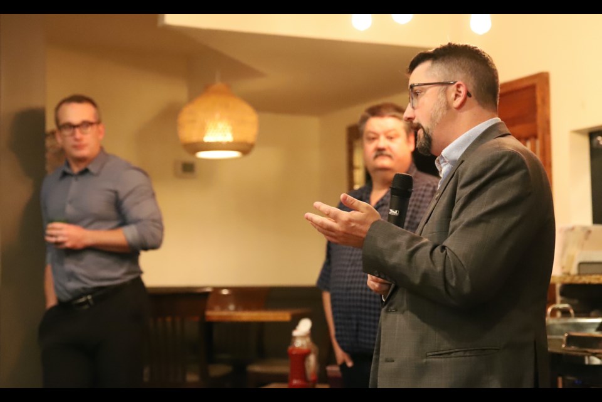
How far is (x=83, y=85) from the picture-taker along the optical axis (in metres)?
5.79

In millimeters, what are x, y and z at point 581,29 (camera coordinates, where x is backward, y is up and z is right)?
(-3881, 911, 1491)

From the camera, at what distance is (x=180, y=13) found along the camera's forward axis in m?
4.10

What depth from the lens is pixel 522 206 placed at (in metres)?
1.43

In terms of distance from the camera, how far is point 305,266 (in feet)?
23.1

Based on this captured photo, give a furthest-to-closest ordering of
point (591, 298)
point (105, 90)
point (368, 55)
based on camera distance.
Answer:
point (105, 90)
point (368, 55)
point (591, 298)

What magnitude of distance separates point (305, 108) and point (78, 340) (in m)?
4.18

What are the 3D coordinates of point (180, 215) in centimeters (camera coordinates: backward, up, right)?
(-633, -13, -104)

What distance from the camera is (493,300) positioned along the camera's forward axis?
1465mm

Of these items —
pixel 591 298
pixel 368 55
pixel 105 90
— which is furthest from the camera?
pixel 105 90

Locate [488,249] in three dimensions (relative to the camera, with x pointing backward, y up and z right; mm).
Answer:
(-1403, -93, 361)

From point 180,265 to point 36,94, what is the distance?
2.93m

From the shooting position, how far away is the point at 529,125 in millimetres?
4281

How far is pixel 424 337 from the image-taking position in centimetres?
150

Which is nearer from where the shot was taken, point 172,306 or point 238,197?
point 172,306

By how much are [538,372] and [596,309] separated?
208 cm

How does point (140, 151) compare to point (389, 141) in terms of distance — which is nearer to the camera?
point (389, 141)

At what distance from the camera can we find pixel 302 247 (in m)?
7.05

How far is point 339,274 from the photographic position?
2787 millimetres

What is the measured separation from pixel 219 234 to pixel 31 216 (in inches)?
124

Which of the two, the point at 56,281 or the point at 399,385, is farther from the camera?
the point at 56,281

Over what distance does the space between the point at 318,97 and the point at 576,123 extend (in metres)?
2.69

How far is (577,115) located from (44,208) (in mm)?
2771
